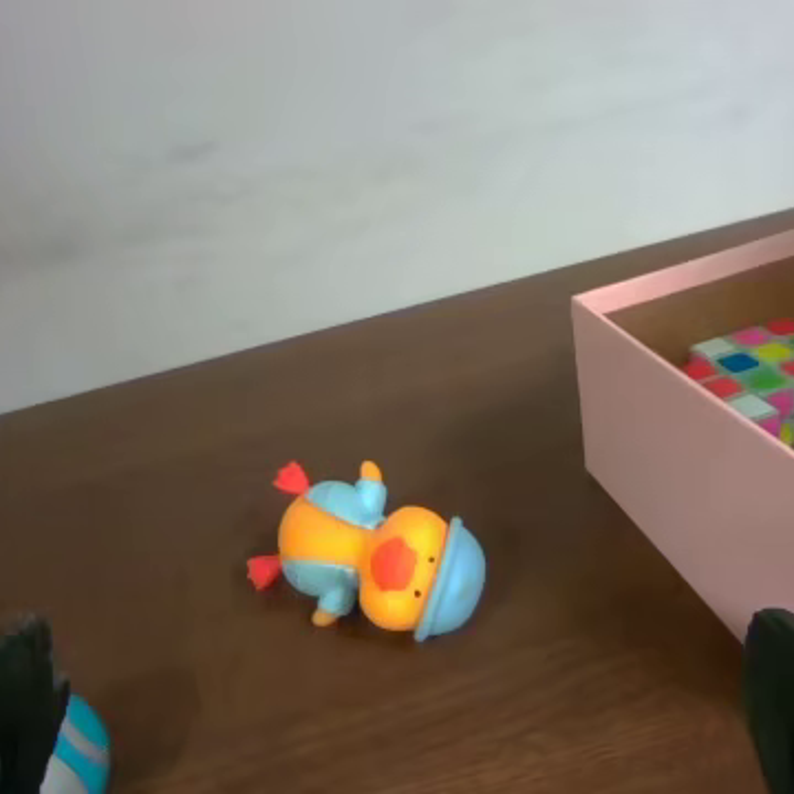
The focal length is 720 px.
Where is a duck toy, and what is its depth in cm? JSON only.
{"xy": [398, 561], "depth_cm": 29.1}
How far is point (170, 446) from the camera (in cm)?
50.1
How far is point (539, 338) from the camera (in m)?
0.533
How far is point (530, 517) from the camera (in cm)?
36.6
